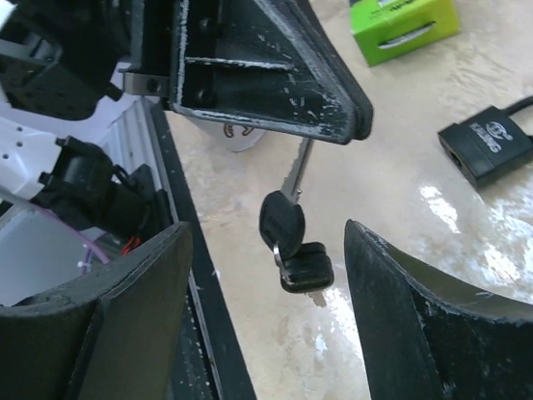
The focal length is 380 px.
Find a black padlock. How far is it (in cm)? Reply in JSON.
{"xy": [488, 146], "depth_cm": 28.3}
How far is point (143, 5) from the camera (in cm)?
15.9
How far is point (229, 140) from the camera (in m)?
0.465
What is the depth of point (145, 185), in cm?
55.2
